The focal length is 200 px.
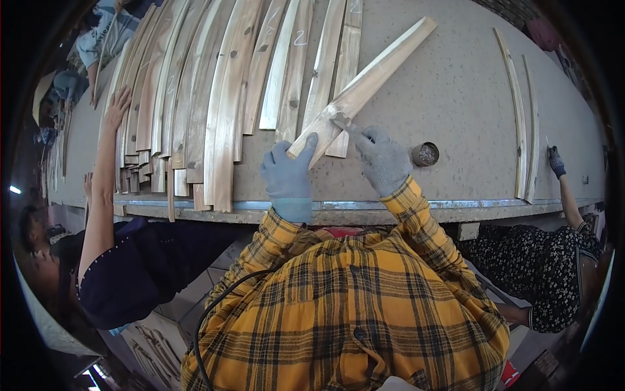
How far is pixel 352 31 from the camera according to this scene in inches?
15.97

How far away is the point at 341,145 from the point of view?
1.476 ft

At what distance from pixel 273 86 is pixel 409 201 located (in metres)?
0.420

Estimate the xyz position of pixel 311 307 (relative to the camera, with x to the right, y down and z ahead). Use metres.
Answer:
(-0.004, 0.110, 0.176)

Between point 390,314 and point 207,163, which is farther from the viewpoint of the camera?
point 207,163

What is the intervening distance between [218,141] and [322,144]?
28.2cm

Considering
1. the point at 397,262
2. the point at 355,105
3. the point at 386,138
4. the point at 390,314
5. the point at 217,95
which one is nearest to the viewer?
the point at 390,314

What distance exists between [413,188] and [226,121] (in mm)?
440

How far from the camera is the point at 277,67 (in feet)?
1.459

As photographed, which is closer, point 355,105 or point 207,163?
point 355,105

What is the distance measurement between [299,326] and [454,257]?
0.309 m

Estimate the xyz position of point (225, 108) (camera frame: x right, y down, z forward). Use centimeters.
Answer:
(-22.6, -22.3, 43.4)

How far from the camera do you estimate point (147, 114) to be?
0.384 m

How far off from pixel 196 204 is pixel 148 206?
30.6cm

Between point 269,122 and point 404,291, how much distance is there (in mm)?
454

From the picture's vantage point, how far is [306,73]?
45.7 centimetres

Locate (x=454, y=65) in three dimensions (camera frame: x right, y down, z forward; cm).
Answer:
(42.6, -39.7, 39.6)

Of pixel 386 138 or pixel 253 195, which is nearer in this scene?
pixel 386 138

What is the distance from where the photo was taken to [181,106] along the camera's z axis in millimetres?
415

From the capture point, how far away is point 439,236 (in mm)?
303

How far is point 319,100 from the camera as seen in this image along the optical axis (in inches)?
17.52

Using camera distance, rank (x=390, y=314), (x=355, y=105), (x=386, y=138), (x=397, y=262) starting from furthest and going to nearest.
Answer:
(x=355, y=105), (x=386, y=138), (x=397, y=262), (x=390, y=314)

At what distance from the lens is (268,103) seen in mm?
460
